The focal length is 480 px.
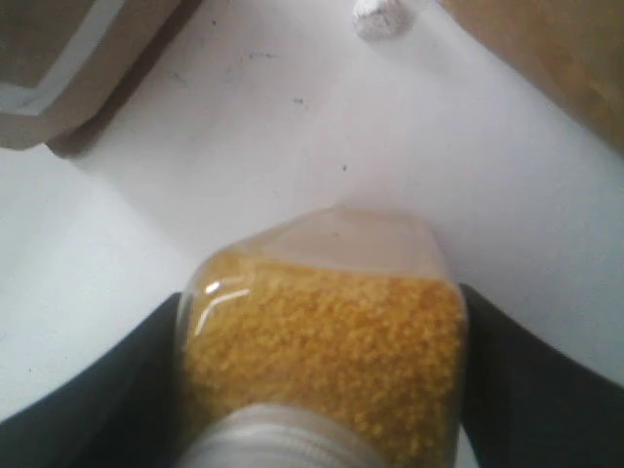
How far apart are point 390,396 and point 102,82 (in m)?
0.188

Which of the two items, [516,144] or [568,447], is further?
[516,144]

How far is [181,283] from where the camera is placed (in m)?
0.216

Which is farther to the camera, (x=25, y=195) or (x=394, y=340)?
(x=25, y=195)

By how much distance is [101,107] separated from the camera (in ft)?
0.723

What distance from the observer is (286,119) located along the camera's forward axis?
0.205 metres

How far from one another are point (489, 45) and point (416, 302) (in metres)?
0.133

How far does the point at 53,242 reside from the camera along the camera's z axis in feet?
0.744

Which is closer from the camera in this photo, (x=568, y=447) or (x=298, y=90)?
(x=568, y=447)

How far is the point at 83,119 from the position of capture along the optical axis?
0.720ft

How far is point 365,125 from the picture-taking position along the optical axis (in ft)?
0.656

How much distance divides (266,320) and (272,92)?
5.32 inches

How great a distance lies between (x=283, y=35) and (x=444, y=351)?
0.156 meters

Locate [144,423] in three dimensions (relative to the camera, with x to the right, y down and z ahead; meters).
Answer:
(-0.022, 0.027, 0.063)

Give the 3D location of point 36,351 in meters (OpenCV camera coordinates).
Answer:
(-0.130, 0.066, 0.230)

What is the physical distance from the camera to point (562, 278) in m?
0.189

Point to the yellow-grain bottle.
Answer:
[322,362]

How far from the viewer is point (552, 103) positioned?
7.36 inches
